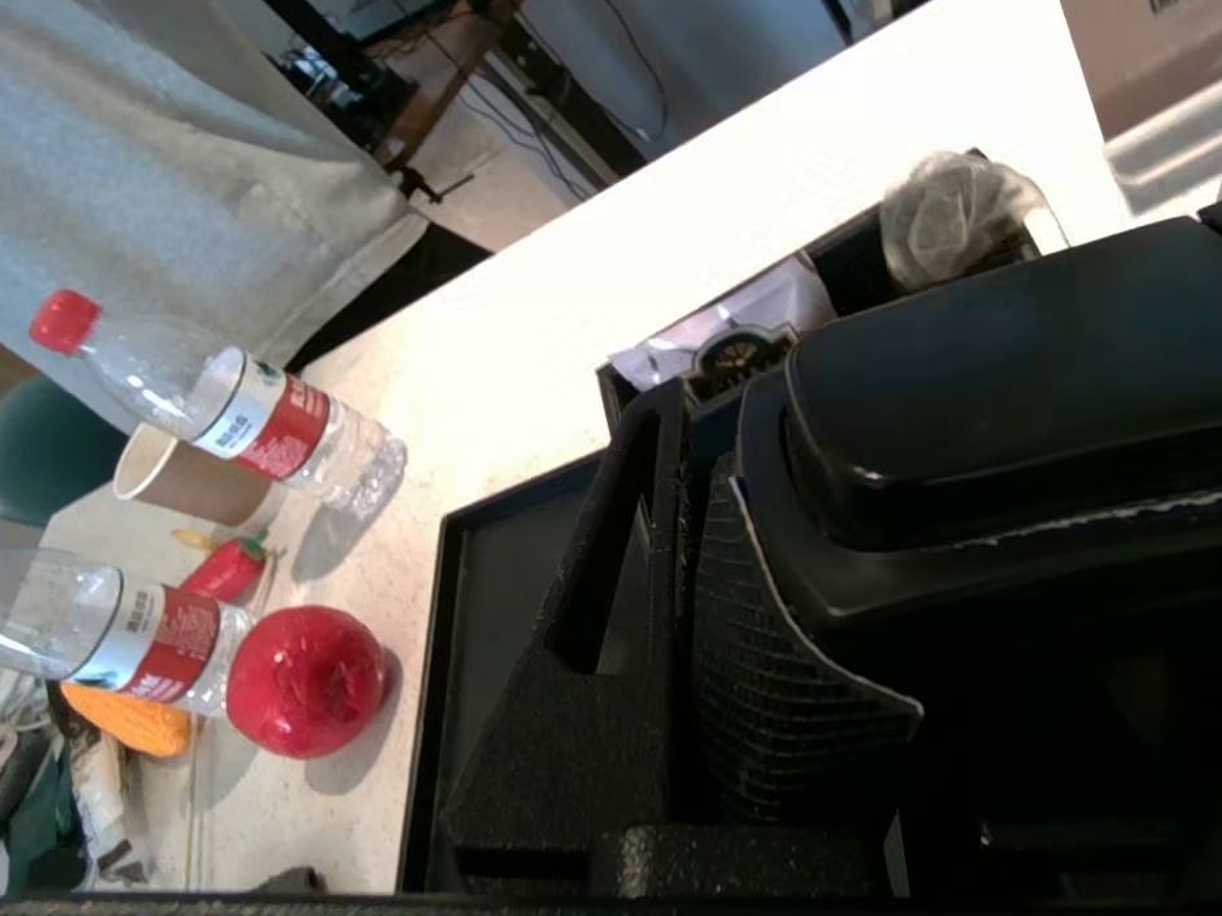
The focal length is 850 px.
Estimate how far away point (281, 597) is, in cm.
58.2
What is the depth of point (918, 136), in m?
0.43
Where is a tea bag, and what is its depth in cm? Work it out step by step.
Position in the image: (953, 217)
Endpoints: (880, 235), (1039, 189)
Size in the image = √((1039 − 880)² + (235 − 189)²) = 166 px
True size ≈ 5.2 cm
Distance = focal length × true size / size in the image = 850 × 5.2 / 166 = 26.6 cm
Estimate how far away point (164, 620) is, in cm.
46.6
